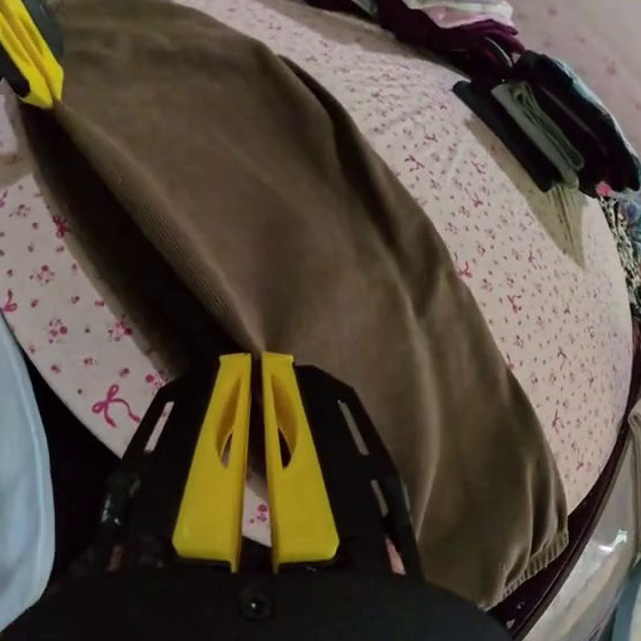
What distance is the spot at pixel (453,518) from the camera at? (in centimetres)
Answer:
23.7 centimetres
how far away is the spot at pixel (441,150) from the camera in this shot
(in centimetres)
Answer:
41.0 centimetres
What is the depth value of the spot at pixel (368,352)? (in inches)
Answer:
9.5 inches
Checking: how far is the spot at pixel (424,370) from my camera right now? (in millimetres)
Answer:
253 millimetres
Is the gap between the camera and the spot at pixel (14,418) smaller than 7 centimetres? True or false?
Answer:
false
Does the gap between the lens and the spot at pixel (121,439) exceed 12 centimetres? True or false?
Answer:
true
